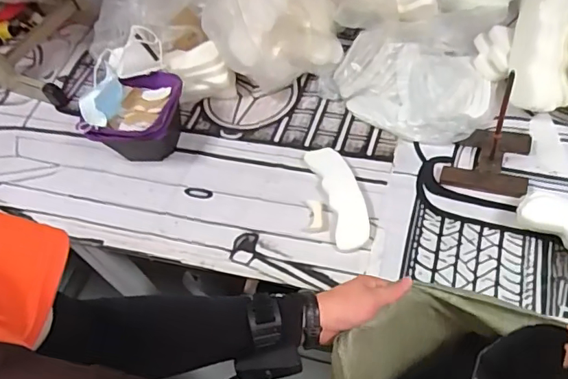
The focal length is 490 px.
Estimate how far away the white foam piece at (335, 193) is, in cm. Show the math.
Edges: (323, 148), (360, 248)
Actual span ≈ 21.5 cm
Span in pixels = √((360 - 323)² + (248 - 148)²) = 107 px
Distance from the camera = focal length × actual span / span in pixels = 490 × 21.5 / 107 = 98.5 cm
